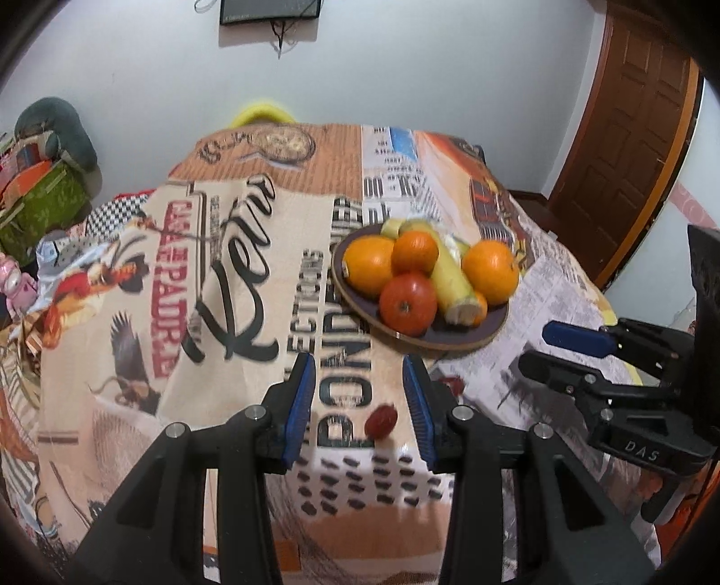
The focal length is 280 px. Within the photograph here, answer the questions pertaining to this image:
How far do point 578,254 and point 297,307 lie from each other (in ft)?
6.714

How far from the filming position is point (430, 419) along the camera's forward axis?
0.252 ft

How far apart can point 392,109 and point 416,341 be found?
4.333 feet

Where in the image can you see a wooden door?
(630, 126)

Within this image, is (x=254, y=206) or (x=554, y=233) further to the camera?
(x=554, y=233)

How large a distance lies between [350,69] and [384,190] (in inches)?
38.62

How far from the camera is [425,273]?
224 millimetres

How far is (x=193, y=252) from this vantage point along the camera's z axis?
270 mm

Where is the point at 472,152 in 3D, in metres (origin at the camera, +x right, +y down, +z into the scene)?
(0.261, -0.320, 0.552)

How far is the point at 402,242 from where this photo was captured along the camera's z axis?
0.214 meters

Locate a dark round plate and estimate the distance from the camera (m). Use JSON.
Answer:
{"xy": [455, 340], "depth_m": 0.229}

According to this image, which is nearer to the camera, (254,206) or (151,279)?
(151,279)

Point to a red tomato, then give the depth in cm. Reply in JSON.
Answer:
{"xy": [408, 305], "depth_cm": 20.4}

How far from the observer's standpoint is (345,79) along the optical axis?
0.980 metres

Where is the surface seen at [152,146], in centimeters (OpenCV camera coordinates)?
(-96.7, -66.8, 87.9)

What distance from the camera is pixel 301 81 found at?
93.8 cm

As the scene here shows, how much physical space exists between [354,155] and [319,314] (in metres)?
0.359

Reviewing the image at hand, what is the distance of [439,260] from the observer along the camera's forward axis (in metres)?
0.234

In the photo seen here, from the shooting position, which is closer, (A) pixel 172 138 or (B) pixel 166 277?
(B) pixel 166 277

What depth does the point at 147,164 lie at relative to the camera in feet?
3.044
